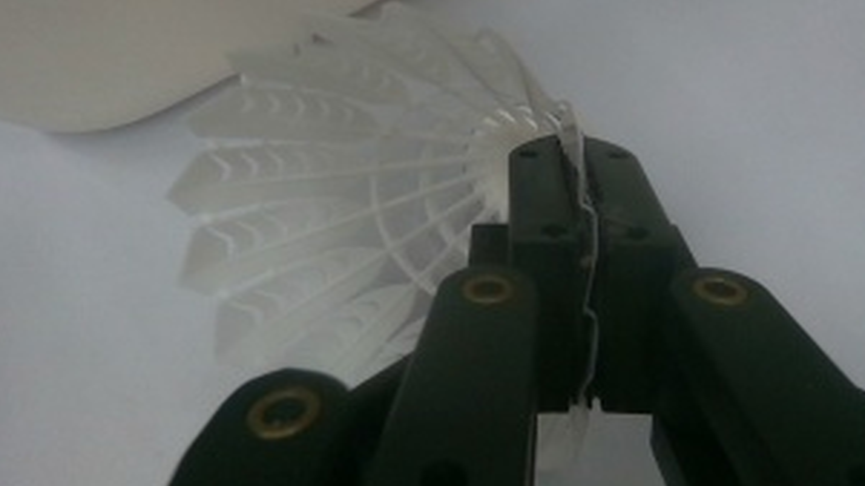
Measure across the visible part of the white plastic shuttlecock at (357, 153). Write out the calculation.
Physical size ≈ 8.6 cm
Edge pixels: (218, 344), (449, 28)
Size in pixels = √((449 - 218)² + (344 - 28)²) = 391 px
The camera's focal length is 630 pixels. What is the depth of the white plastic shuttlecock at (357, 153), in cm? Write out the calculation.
Depth = focal length · physical size / size in pixels = 630 · 8.6 / 391 = 13.9 cm
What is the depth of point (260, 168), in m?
0.142
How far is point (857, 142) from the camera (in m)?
0.176
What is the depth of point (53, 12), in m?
0.109
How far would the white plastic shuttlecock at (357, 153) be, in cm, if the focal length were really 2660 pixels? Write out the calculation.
Depth = focal length · physical size / size in pixels = 2660 · 8.6 / 391 = 58.5 cm
